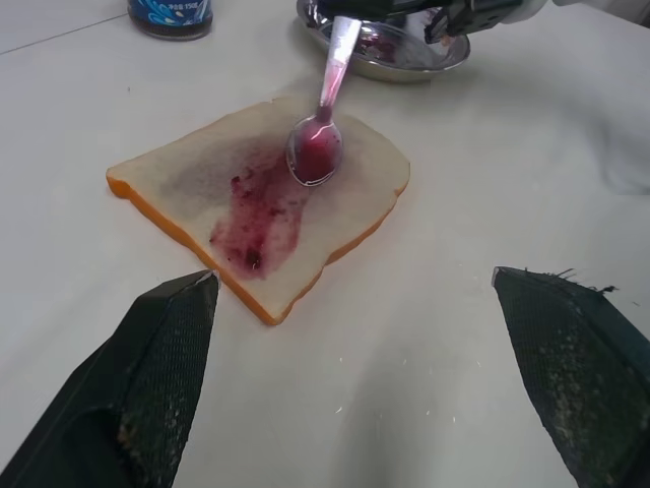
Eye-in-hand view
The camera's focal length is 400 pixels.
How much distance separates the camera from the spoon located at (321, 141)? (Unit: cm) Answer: 20.4 cm
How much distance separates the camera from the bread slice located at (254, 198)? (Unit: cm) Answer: 19.0 cm
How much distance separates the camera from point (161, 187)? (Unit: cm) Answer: 18.3 cm
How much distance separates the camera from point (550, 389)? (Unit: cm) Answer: 7.7 cm
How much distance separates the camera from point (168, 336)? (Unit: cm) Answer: 7.1 cm
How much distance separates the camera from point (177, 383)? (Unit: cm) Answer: 7.3 cm
